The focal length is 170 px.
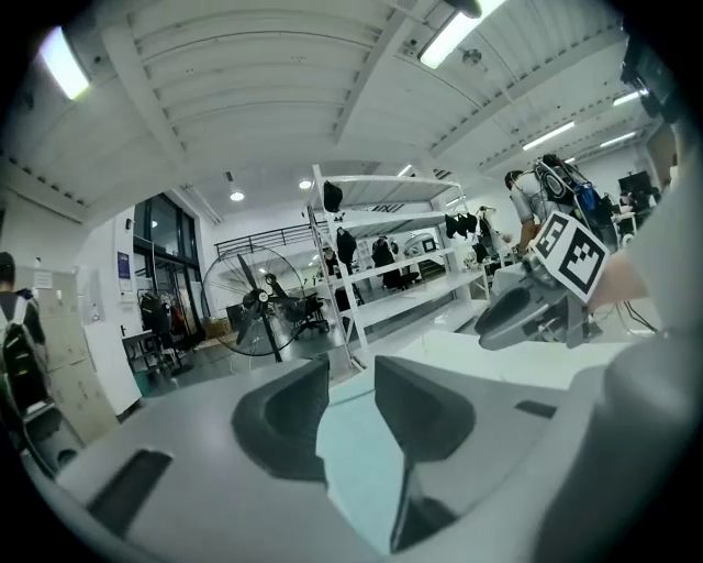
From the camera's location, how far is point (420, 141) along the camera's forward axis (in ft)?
7.268

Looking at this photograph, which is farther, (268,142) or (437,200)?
(437,200)

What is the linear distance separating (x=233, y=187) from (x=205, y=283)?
572.8 cm

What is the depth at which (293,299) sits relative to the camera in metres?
1.279

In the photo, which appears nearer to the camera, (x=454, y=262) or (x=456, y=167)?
(x=454, y=262)

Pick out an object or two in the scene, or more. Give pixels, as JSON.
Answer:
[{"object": "towel", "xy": [357, 463]}]

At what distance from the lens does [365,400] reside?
0.337 metres

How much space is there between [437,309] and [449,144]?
2.796 m

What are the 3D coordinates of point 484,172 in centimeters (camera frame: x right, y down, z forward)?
(344.7, -271.4, 315.1)

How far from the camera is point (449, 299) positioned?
2.575 metres

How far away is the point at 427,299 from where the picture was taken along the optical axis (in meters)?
1.489

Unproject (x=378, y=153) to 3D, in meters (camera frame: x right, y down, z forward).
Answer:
(0.407, -1.847, 2.120)

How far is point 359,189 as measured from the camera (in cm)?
155.0

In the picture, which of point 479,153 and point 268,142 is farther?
point 479,153

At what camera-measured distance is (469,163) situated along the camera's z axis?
3026mm

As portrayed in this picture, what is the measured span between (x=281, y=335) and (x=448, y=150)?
371.5cm

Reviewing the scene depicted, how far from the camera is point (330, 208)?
1208mm

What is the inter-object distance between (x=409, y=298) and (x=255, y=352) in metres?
1.424
